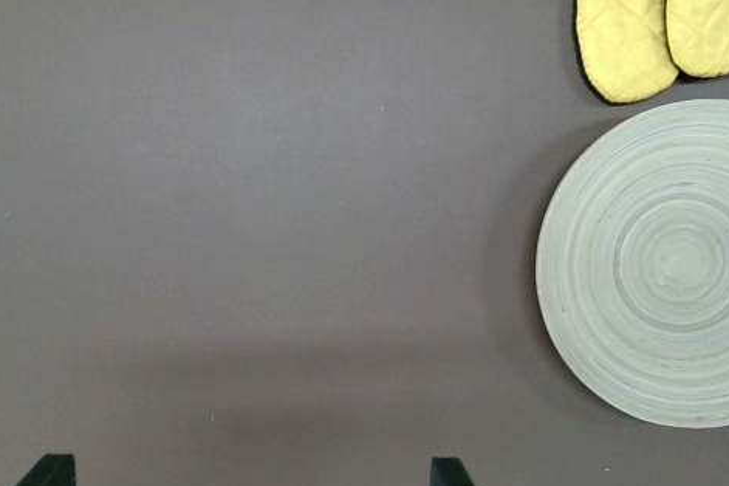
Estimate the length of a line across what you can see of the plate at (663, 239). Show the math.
Real size ≈ 28.8 cm
Edge pixels: (660, 107), (660, 423)
Size in the image = 423 − 107 = 316 px
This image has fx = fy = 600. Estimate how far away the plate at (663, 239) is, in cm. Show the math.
Depth = focal length × real size / size in the image = 600 × 28.8 / 316 = 54.7 cm
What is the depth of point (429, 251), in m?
0.57
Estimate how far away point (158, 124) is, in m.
0.57
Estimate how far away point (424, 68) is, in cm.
56.1
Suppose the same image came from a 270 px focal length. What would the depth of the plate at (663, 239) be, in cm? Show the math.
Depth = focal length × real size / size in the image = 270 × 28.8 / 316 = 24.6 cm
